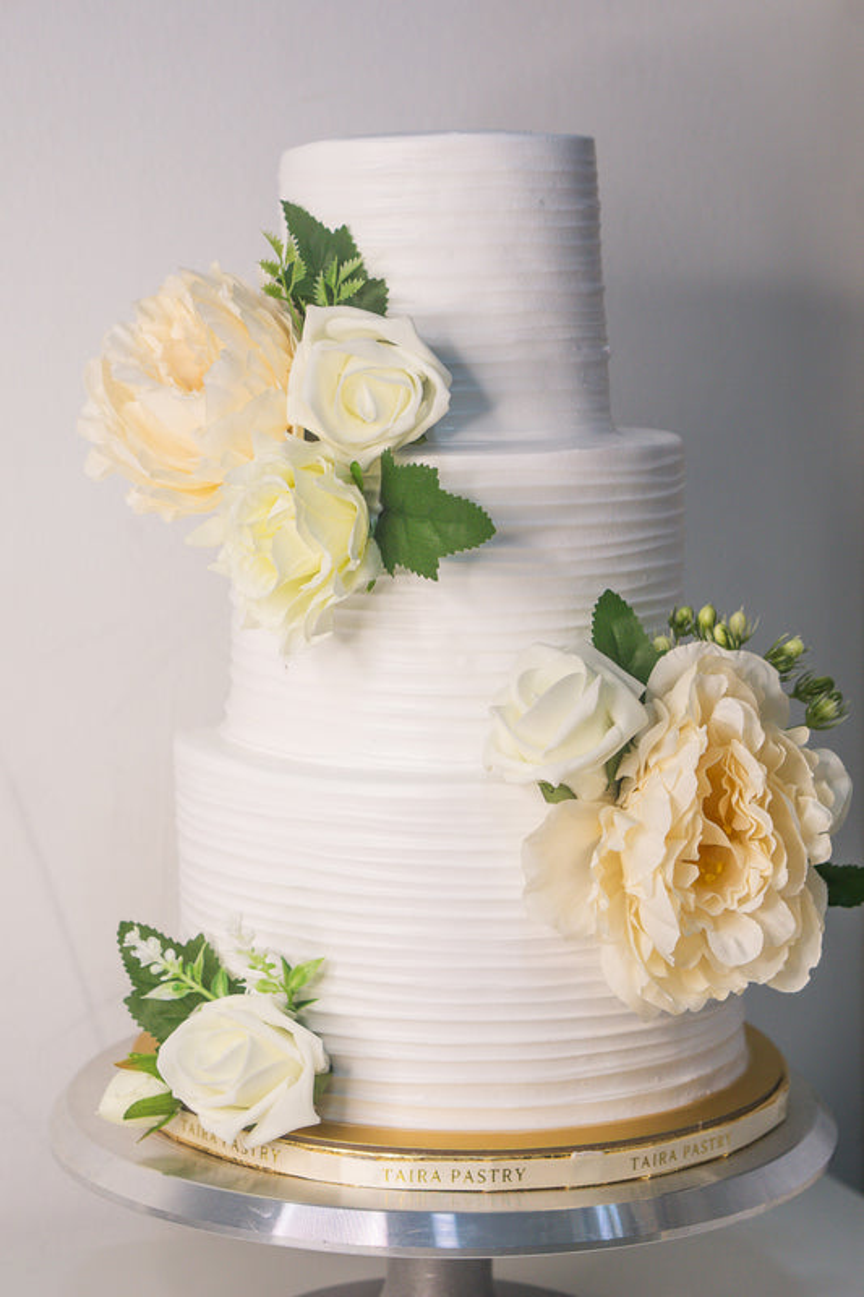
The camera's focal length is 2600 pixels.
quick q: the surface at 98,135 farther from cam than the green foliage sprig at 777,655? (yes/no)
yes
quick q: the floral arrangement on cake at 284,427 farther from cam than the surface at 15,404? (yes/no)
no
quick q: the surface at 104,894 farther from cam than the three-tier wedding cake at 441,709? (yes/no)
yes
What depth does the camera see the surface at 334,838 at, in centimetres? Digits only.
103.2
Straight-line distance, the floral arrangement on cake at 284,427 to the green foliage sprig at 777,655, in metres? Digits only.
0.219
